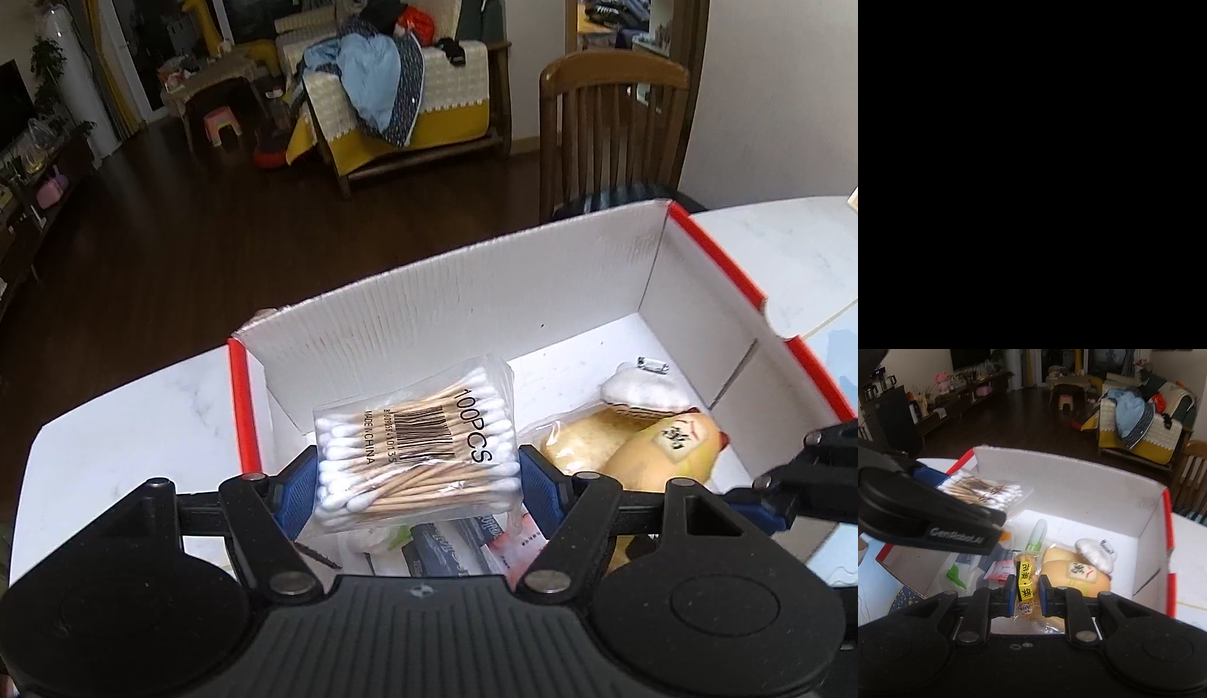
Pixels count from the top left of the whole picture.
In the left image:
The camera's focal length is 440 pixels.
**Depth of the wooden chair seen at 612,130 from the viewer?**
0.877 meters

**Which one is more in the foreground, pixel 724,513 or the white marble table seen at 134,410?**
pixel 724,513

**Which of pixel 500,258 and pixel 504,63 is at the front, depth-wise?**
pixel 500,258

